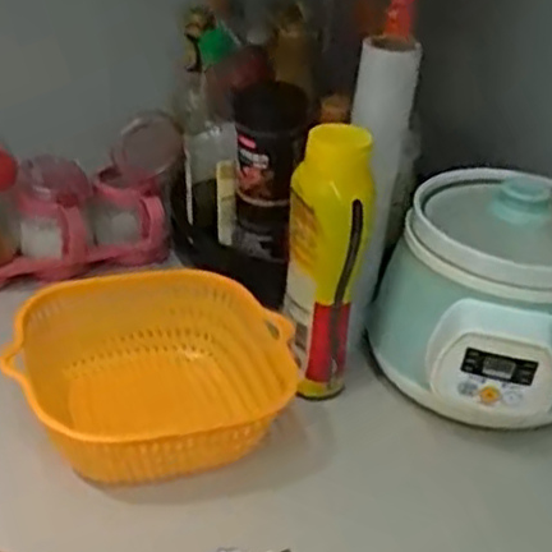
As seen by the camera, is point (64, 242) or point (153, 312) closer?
point (153, 312)

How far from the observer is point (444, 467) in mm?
770

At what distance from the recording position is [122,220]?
3.175ft

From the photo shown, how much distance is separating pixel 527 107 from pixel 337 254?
0.436 metres

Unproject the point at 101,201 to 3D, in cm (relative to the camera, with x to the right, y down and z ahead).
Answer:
(-20.0, -8.6, 95.0)

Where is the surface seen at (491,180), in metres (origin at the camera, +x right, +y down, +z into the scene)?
(0.198, -0.089, 0.820)

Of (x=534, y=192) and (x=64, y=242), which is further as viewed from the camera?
(x=64, y=242)

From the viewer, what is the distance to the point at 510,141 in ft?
3.548

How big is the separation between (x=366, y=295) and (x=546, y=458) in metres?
0.216

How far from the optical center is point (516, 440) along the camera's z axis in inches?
30.38

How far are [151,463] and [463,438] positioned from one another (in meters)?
0.292

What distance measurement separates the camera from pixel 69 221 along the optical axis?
93.4 centimetres

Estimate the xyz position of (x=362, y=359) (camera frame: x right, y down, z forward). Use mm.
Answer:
(82, 81, 838)

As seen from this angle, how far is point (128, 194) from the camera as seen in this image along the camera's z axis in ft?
3.130

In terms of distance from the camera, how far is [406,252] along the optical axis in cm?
77.8

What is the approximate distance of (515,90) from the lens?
41.13 inches

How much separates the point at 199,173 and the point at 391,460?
36.8 centimetres

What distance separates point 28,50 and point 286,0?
21.97 inches

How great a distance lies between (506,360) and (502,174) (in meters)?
0.201

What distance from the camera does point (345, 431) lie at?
81.4 cm
